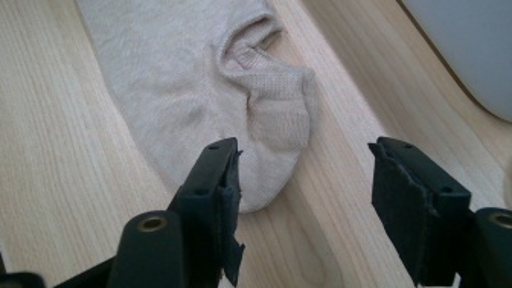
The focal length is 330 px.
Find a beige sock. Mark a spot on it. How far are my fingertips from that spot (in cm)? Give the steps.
Where the fingertips would meet: pixel (304, 159), depth ≈ 11.2 cm
Beige sock: pixel (183, 25), depth ≈ 17.1 cm
Forward = object depth - fingertip depth = 17.1 - 11.2 = 5.9 cm
Right of the fingertips ≈ -5.8 cm
Down from the fingertips ≈ -6.6 cm
Total distance = √(forward² + right² + down²) = √(5.9² + (-5.8)² + (-6.6)²) = 10.6 cm
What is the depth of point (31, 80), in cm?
16.3
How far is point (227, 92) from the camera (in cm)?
16.1
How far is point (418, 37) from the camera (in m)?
0.170
